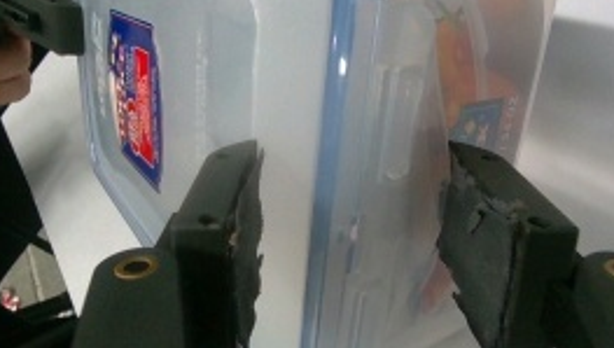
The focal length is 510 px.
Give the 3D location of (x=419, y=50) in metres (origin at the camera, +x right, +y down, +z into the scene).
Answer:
(0.018, -0.020, 0.083)

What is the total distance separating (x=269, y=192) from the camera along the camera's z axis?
0.11 metres

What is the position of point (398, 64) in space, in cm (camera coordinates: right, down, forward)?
(1.5, -1.8, 8.3)

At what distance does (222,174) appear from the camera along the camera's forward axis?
9.0cm

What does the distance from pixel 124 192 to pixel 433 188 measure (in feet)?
0.54

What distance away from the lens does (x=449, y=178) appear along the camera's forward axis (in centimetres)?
10.6

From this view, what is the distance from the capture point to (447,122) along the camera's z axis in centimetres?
10.5

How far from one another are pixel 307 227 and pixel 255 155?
0.02m

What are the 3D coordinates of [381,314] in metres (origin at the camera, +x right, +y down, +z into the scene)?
(0.015, 0.028, 0.104)

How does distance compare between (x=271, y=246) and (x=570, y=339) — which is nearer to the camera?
(x=570, y=339)

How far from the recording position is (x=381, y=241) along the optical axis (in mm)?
95

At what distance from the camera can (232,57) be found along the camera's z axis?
122 mm

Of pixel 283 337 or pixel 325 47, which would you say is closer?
pixel 325 47

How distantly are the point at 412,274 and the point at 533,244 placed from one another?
0.146 ft

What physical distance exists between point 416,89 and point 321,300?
0.135ft

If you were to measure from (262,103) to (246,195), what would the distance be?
0.086 ft

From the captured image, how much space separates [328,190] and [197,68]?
7.8 cm

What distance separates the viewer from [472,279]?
0.09m

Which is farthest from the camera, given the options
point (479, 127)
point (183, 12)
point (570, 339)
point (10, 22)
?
point (10, 22)

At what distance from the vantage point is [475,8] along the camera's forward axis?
0.10 meters

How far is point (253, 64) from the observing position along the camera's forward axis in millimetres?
109

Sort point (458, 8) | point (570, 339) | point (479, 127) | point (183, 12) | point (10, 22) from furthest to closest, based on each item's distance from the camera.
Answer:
1. point (10, 22)
2. point (183, 12)
3. point (479, 127)
4. point (458, 8)
5. point (570, 339)
